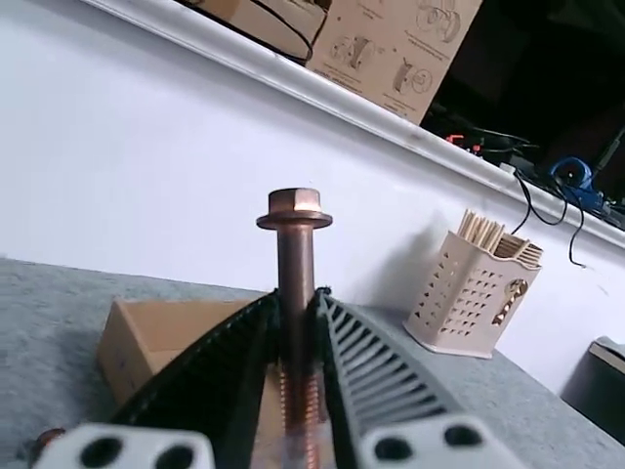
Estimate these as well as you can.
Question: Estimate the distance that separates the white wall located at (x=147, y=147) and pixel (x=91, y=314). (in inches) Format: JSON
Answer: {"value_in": 6.7}

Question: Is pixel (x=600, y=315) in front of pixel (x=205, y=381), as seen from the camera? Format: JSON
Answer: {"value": false}

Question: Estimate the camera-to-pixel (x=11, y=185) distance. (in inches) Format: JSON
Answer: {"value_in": 15.8}

